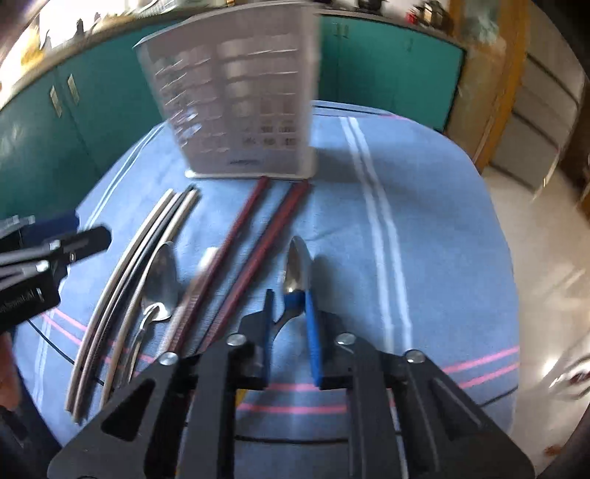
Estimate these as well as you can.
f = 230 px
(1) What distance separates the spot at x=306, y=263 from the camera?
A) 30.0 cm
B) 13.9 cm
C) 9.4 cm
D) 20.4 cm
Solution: B)
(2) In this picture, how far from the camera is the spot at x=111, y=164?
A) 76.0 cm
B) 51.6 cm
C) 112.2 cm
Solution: B)
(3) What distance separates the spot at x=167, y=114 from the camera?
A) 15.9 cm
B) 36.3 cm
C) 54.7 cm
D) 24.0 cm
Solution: A)
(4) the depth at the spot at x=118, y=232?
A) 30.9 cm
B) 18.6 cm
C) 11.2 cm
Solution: B)
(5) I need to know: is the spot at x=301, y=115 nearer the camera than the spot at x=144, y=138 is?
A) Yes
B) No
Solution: A)
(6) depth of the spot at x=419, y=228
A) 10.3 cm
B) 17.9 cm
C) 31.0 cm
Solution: B)
